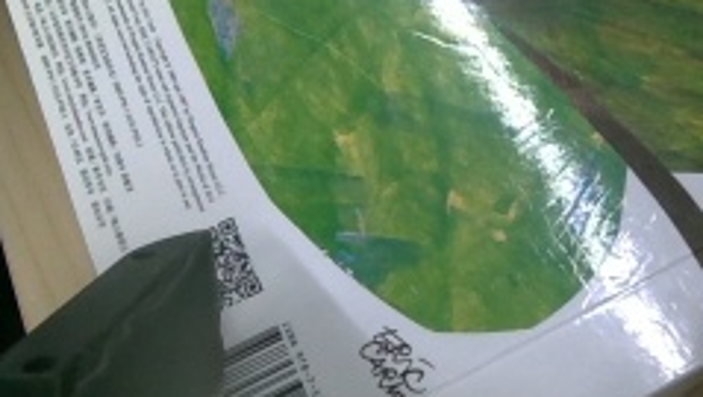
The scene depth at point (419, 160) is 0.10 m.
distance from point (245, 351) to point (375, 283) is roughly 0.02 m
The estimated depth of point (213, 1) from the camera is 0.13 m.
Between point (419, 160) and point (213, 1), the distance is 0.06 m.
